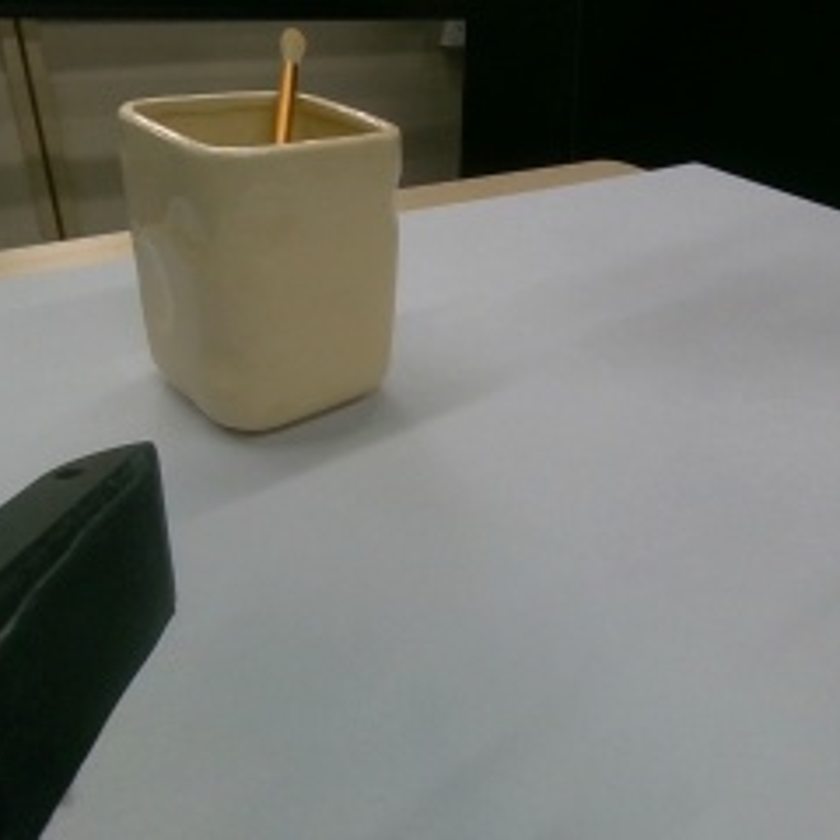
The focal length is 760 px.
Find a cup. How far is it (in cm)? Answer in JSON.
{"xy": [257, 253], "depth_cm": 25.0}
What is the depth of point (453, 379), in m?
0.345
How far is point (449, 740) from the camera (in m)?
0.192
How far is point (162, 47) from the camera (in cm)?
136.9
